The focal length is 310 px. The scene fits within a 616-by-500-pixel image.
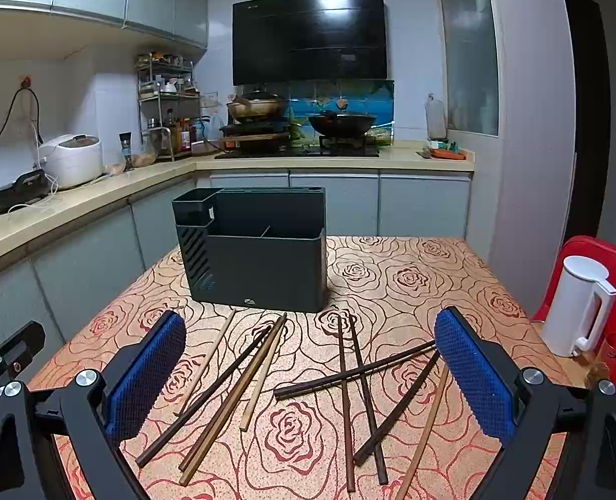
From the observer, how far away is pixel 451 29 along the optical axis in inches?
44.47

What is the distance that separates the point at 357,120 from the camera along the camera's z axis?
1.261m

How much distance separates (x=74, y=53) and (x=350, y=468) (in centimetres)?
174.3

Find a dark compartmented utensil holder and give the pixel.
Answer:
[263, 260]

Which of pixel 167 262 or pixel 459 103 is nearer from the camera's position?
pixel 167 262

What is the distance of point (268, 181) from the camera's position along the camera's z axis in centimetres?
125.2

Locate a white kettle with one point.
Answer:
(574,305)

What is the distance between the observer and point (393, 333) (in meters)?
0.377

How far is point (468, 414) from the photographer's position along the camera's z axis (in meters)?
0.244

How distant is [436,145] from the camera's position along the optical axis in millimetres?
1430

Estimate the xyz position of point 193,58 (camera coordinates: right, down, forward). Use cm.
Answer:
(-71.1, -116.5, 153.9)

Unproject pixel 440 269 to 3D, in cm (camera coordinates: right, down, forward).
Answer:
(23.8, 3.8, 52.3)

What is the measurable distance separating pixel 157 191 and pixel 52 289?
22.55 inches

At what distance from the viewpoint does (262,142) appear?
1.359 m

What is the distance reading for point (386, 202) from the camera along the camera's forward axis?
1.196m

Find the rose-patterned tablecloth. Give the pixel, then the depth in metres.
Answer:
(414, 280), 0.495 metres

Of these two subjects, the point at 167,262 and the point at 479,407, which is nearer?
the point at 479,407

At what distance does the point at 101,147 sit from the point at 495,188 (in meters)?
1.518

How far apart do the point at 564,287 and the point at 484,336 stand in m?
0.411

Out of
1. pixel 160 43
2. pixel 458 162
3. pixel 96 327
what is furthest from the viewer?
pixel 160 43
